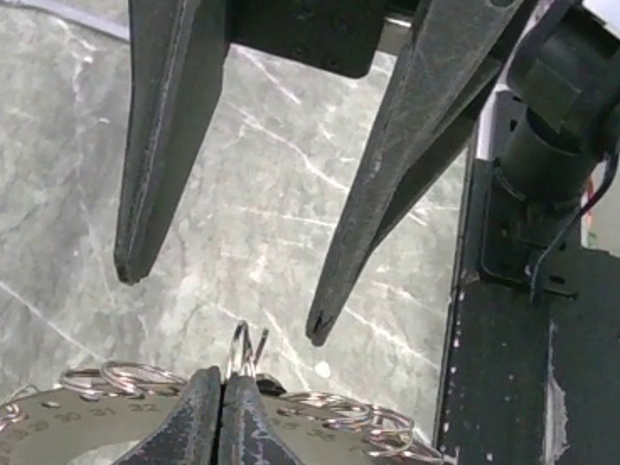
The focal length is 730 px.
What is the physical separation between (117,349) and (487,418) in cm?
23.1

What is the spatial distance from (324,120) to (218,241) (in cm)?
15.2

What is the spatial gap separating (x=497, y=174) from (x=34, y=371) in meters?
0.35

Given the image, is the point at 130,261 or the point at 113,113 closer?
the point at 130,261

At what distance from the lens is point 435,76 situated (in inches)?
5.62

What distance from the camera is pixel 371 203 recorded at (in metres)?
0.15

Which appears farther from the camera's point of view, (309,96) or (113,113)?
(309,96)

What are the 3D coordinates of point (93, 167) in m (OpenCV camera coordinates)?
(-0.159, -0.047, 0.529)

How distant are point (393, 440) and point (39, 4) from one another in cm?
59.6

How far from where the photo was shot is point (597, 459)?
0.43 m

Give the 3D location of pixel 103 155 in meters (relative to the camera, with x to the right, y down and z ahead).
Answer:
(-0.154, -0.057, 0.539)

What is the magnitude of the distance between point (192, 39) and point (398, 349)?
34.8 cm

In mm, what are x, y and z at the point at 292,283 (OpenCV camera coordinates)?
(-12, 35, 488)

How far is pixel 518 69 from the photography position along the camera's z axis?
1.566 feet

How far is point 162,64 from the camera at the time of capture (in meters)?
0.15

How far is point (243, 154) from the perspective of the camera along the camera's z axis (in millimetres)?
558

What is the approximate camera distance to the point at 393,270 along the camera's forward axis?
0.51m

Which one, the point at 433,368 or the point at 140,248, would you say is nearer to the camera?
the point at 140,248

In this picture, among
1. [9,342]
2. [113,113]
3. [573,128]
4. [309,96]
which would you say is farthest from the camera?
[309,96]

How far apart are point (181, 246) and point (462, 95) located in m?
0.36

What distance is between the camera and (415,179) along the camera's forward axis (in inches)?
7.04

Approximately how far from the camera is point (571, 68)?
0.45m

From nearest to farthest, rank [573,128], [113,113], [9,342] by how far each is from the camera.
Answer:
[9,342], [573,128], [113,113]
